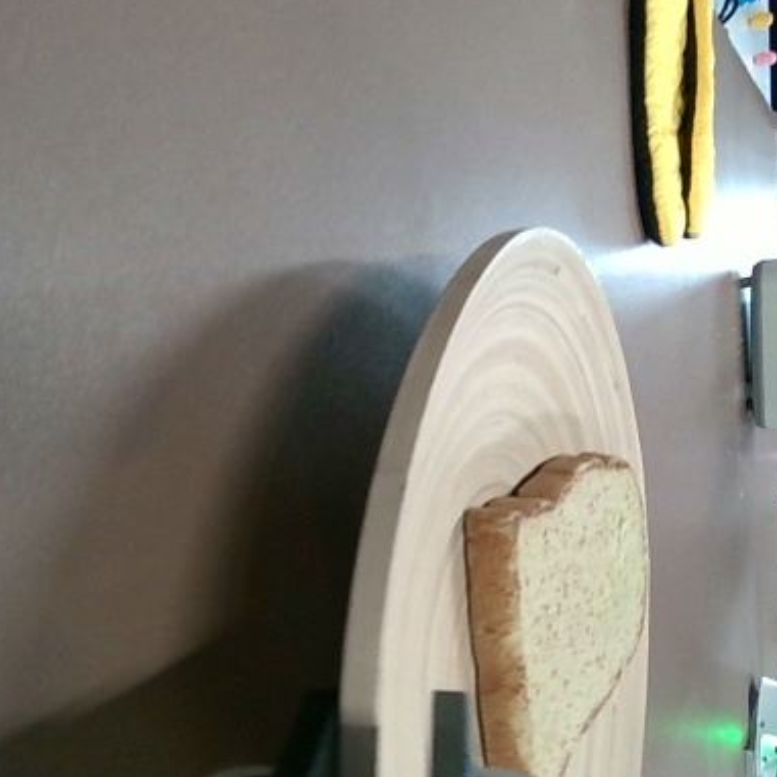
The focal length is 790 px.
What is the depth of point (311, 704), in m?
0.154
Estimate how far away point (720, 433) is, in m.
0.924
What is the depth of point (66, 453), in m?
0.154
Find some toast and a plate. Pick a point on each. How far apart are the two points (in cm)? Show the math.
Toast: pixel (563, 604), depth ≈ 29.3 cm
Plate: pixel (492, 380), depth ≈ 25.4 cm
Difference in the image plane ≈ 8.4 cm
Depth difference = 29.3 - 25.4 = 3.9 cm
Distance = sqrt(difference in the image plane^2 + depth difference^2) = sqrt(8.4^2 + 3.9^2) = 9.3 cm
